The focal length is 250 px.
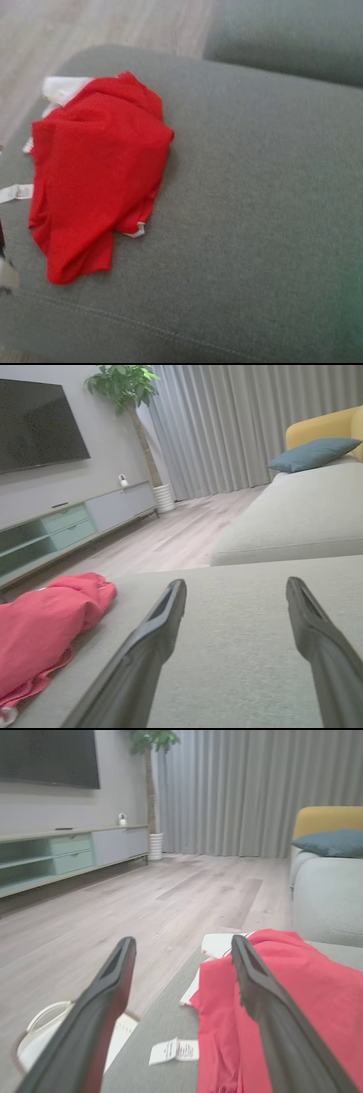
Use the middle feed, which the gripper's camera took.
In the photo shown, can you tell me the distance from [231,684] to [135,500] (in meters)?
2.971

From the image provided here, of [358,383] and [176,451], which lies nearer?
[358,383]

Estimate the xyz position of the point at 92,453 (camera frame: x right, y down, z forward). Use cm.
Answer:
(-97.8, -103.7, 313.5)

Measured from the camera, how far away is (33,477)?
257.8 cm

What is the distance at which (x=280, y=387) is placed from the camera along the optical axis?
9.999ft

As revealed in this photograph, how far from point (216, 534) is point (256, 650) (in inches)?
69.33

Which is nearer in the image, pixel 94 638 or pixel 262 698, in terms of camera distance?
pixel 262 698

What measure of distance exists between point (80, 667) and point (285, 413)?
3658mm

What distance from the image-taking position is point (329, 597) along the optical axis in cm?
26.7

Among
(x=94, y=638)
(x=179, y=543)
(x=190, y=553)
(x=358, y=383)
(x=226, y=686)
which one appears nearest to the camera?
(x=226, y=686)

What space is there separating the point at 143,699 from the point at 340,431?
2.806m

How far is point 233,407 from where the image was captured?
11.185 ft

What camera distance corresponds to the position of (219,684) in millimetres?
218

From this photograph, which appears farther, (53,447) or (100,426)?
(100,426)

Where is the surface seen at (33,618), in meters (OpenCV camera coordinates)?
(-0.191, 0.095, 0.358)

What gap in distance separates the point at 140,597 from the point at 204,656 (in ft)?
0.733

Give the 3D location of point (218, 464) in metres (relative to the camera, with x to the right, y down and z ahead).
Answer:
(0.563, -1.236, 3.801)

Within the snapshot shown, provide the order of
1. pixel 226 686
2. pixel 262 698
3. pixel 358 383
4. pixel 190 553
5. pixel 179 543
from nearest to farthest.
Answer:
pixel 262 698, pixel 226 686, pixel 190 553, pixel 179 543, pixel 358 383

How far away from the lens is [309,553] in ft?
1.769

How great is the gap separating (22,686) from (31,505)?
2534 mm

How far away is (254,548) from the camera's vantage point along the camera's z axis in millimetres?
621

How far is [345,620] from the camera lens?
0.735ft

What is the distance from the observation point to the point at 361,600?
242 mm
